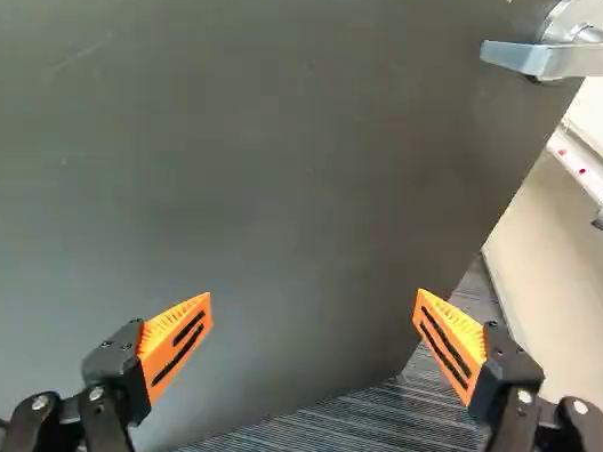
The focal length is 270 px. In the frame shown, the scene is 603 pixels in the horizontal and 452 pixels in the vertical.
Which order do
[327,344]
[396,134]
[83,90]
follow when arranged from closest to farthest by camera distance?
[83,90]
[396,134]
[327,344]

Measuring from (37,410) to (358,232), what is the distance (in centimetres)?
34.3

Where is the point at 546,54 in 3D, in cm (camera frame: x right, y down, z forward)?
(19.1, -13.4, 20.6)

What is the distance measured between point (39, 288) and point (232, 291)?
0.218m

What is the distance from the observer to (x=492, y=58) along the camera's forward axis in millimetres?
244

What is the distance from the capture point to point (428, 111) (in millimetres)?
285

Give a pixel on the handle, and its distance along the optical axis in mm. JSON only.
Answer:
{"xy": [565, 57], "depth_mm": 207}

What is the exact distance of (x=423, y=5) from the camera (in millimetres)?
220

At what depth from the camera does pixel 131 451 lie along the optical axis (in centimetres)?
8.3

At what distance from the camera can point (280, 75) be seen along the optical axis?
0.230 m

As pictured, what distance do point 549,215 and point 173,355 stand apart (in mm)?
1303

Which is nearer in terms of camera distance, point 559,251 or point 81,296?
point 81,296

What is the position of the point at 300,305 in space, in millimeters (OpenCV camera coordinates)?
(-1, 138, 469)

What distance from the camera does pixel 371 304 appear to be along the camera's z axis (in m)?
0.535

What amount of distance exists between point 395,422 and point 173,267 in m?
0.898

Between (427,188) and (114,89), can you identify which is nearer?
(114,89)

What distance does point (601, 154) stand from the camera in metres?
0.694

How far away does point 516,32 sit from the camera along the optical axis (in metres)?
0.251
